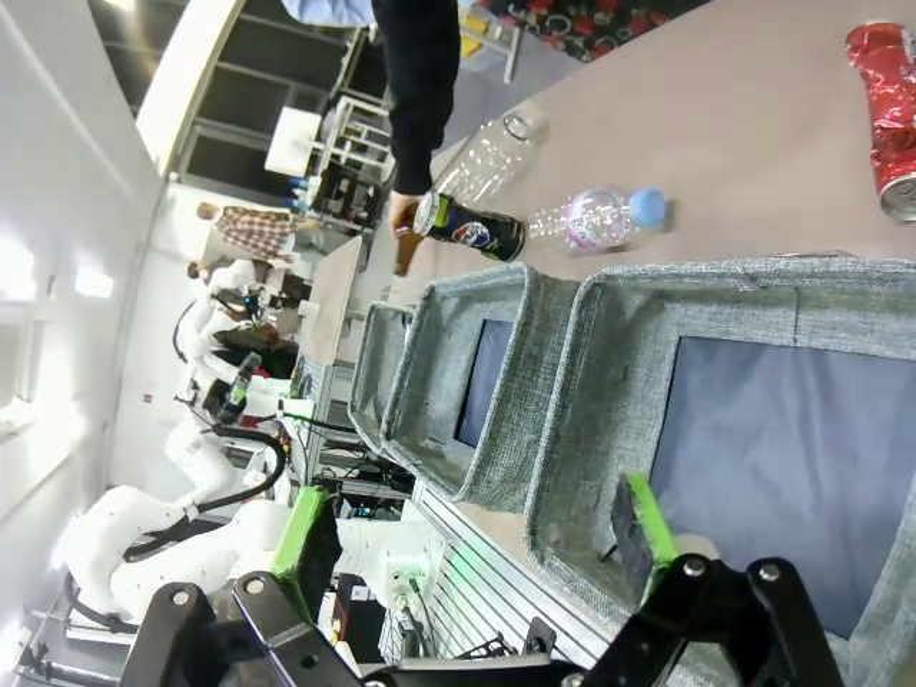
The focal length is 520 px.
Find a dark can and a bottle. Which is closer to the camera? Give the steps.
Dark can: pixel (444, 221), depth ≈ 61.5 cm
Bottle: pixel (598, 221), depth ≈ 43.8 cm
Compare the depths: 43.8 < 61.5
Answer: bottle
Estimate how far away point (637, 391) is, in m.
0.394
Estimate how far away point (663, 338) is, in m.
0.381
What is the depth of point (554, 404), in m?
0.374
